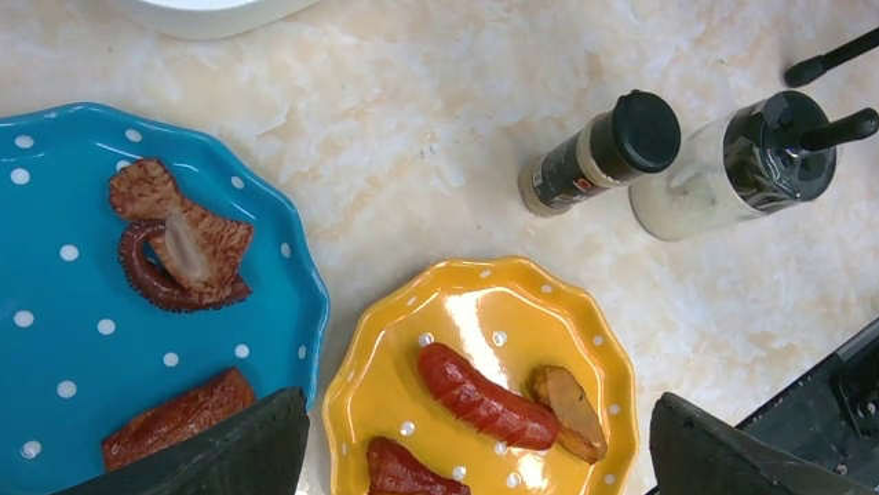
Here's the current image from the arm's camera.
Would taping a card over the right half of the image leave the blue plate at column 30, row 352 mostly uncovered? Yes.
From the camera's view, can you rule out the shaker at column 752, row 168 being to the left of the red sausage at column 485, row 406? Yes.
Is this statement true or false: the shaker at column 752, row 168 is not to the left of the red sausage at column 485, row 406? True.
Is it false that the blue plate at column 30, row 352 sits left of the photo's centre? No.
